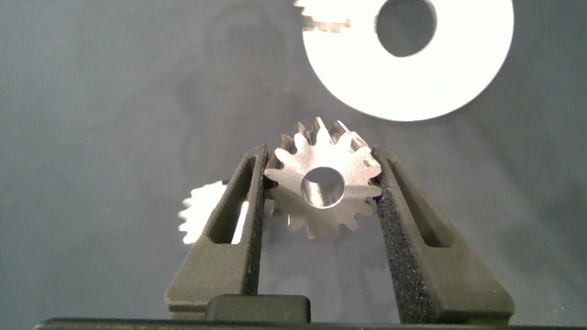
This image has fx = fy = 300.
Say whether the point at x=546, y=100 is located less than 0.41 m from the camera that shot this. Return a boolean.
True
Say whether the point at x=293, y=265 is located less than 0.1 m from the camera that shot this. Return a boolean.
False
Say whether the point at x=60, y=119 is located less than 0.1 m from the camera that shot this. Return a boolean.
False
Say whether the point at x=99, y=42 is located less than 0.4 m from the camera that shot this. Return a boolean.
True
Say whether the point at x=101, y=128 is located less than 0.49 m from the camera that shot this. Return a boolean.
True
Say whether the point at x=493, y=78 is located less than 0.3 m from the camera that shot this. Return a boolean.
True
